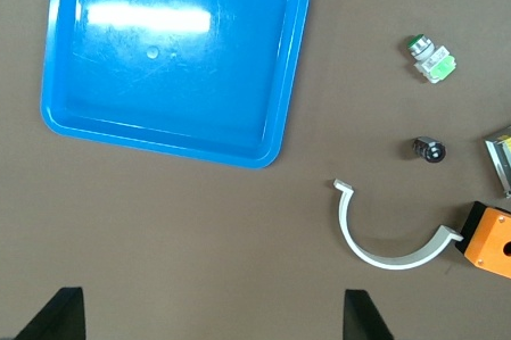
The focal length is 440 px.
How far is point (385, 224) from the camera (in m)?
0.65
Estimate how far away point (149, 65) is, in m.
0.61
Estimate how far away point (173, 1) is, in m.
0.59
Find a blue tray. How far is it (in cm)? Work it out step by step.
Location: (173, 46)
Edge pixels: (47, 30), (294, 73)
Apparent span = sqrt((294 - 47)^2 + (73 - 30)^2) = 251 px
True span: about 33.2 cm
Depth = focal length * true span / apparent span = 440 * 33.2 / 251 = 58.2 cm
